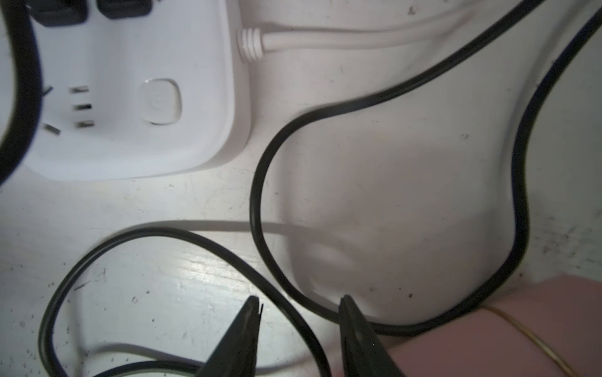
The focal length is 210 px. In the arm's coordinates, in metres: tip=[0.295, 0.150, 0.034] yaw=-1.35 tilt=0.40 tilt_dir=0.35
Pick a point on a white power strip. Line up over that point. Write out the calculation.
White power strip: at (147, 110)
Going straight down, the gripper lands at: (302, 279)
Error right in the image ≈ -0.060 m
Error up in the image ≈ 0.078 m
Image right, in the arm's axes = (cos(yaw), sin(yaw)) = (cos(-1.35), sin(-1.35)) = (0.219, -0.976)
Image up, in the arm's axes = (-sin(yaw), cos(yaw)) = (0.976, 0.219)
Move = error right · image right + error up · image up = -0.060 · (0.219, -0.976) + 0.078 · (0.976, 0.219) = (0.063, 0.076) m
New position = tip + move = (0.295, 0.150) + (0.063, 0.076) = (0.358, 0.226) m
Distance to move = √(0.063² + 0.076²) = 0.099 m
Already lined up (within 0.02 m)? 0.099 ≥ 0.02, so no
